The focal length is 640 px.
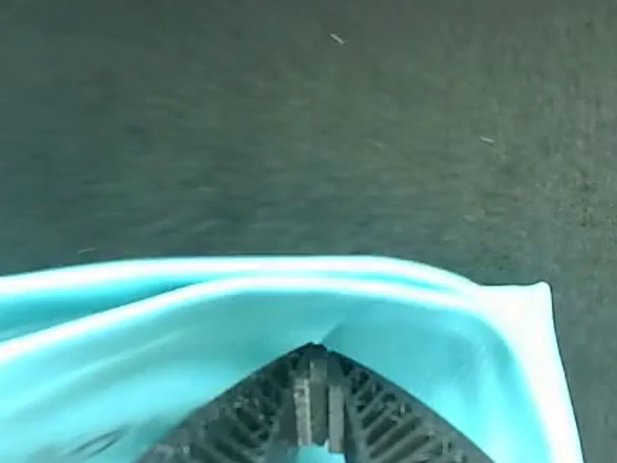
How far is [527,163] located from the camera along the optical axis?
157 millimetres

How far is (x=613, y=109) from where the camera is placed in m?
0.152

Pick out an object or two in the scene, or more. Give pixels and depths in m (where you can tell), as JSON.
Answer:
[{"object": "turquoise shirt", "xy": [150, 330]}, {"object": "desk", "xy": [490, 102], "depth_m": 0.162}]

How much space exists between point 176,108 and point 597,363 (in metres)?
0.134

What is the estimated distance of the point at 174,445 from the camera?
0.321 feet

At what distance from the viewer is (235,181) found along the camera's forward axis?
0.599ft

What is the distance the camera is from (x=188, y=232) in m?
0.185

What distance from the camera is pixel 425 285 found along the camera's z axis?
0.468 ft

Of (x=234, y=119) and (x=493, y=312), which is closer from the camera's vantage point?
(x=493, y=312)

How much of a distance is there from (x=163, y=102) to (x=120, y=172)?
0.024 m

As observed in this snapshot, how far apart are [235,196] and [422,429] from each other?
0.099 m

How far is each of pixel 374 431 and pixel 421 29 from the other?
112 mm

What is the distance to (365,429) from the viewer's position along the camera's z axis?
10.3cm

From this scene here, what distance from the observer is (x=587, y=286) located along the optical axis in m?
0.147

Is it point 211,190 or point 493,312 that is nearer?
point 493,312

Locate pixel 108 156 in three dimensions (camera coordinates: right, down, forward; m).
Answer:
(-0.060, -0.022, 0.199)

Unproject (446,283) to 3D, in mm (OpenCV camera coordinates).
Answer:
(31, 12, 143)

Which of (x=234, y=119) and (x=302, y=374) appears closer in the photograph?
(x=302, y=374)
